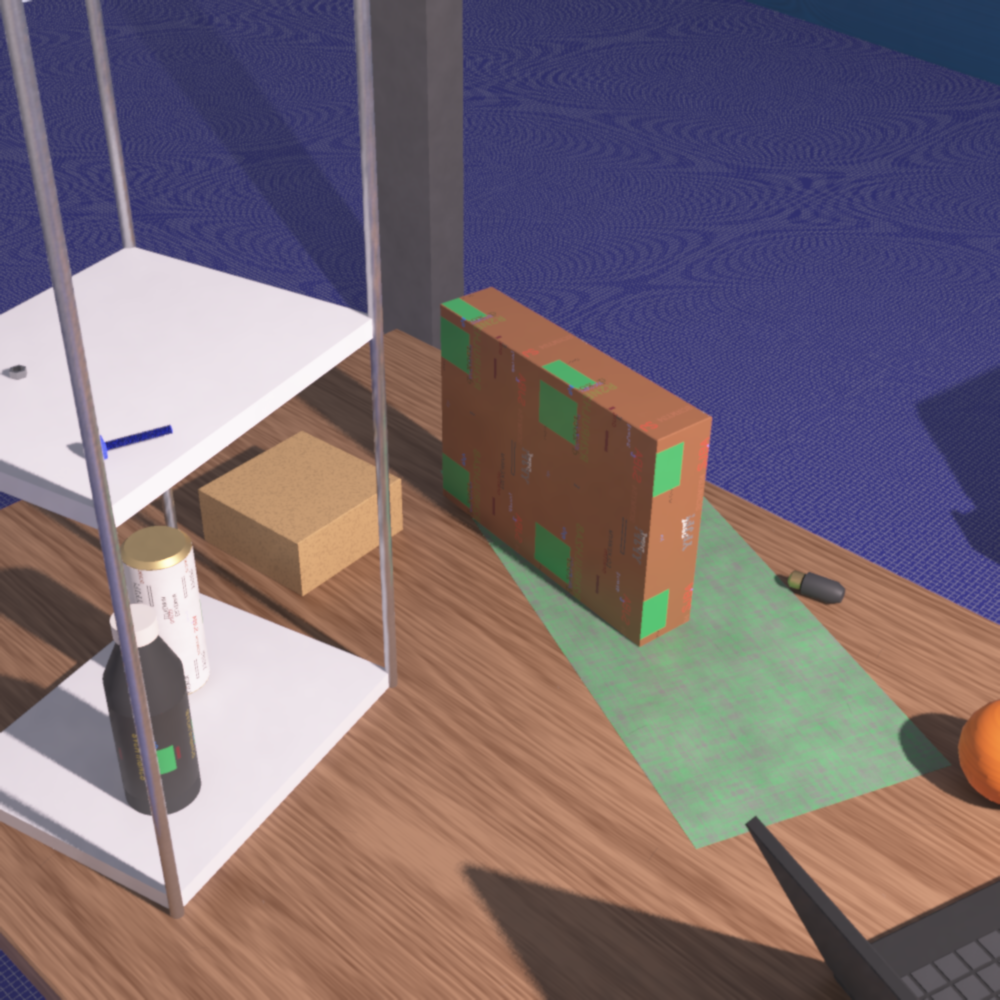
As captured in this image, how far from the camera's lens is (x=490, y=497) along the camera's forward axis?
4.257 ft

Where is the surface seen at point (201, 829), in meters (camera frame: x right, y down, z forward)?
(-0.210, 0.232, 1.002)

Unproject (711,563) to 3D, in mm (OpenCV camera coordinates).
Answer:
(191, 57, 1284)

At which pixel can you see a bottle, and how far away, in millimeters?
(163, 717), 963 millimeters

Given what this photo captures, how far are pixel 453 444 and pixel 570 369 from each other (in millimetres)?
197

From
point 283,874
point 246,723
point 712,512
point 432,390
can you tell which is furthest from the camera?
point 432,390

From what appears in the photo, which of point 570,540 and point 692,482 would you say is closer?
point 692,482

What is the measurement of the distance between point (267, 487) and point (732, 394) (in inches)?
73.73

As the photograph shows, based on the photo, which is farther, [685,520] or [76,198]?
[76,198]

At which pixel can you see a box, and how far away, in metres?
(573, 461), 1.170 metres

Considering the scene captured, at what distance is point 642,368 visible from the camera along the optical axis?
308.6cm

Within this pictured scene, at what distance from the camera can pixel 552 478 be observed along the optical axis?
120.4cm

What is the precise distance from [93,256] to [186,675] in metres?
2.639

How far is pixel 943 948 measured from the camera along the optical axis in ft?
3.047

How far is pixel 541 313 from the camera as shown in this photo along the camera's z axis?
329.1 cm

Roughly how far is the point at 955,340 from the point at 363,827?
8.287ft

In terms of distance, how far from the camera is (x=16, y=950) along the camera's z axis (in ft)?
3.076

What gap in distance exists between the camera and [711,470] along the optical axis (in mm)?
2761

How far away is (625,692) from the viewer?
3.751ft
